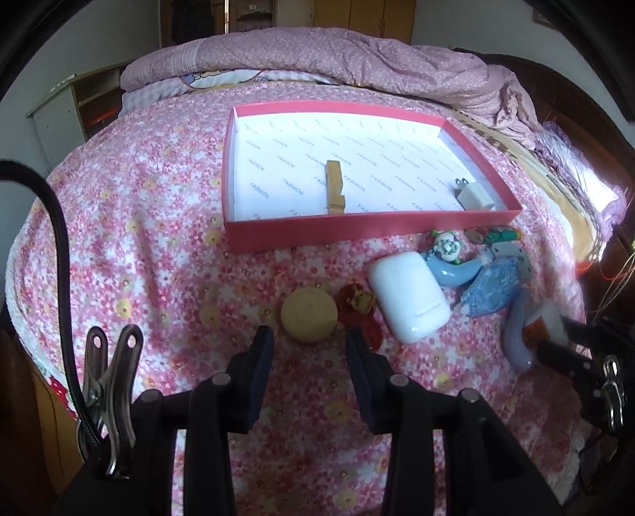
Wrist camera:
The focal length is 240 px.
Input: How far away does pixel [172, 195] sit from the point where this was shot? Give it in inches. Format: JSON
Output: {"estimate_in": 7.3}
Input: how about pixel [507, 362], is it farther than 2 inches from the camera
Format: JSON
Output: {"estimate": true}
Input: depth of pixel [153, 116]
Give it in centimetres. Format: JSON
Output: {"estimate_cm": 33.8}
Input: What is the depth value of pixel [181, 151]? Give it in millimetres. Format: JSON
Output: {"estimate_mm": 219}
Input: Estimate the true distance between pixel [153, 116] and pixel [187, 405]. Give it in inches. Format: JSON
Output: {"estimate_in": 20.5}
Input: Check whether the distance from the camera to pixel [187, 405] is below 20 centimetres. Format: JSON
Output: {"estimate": true}
